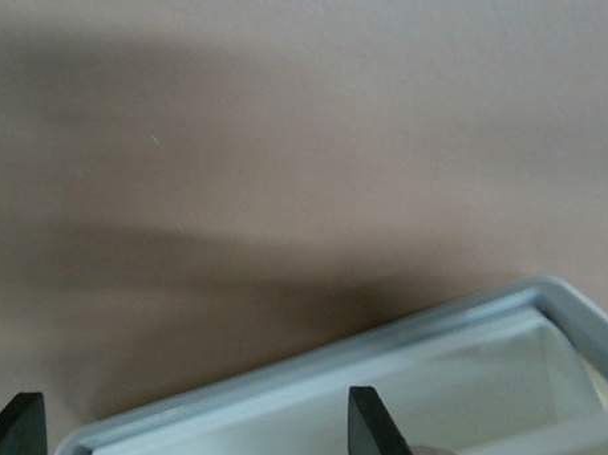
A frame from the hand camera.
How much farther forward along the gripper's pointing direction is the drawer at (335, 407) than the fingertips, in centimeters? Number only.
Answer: 9.3
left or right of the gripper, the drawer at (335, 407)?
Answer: right
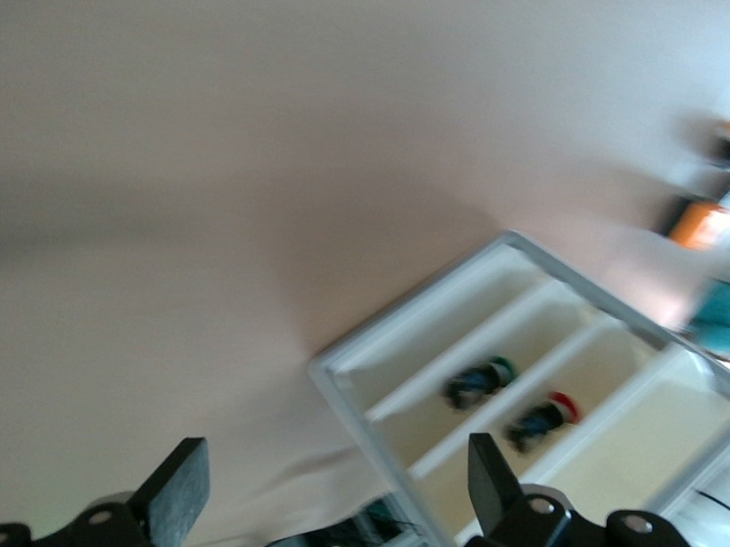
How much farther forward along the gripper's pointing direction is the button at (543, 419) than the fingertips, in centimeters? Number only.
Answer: 30.1
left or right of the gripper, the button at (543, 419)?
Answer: right
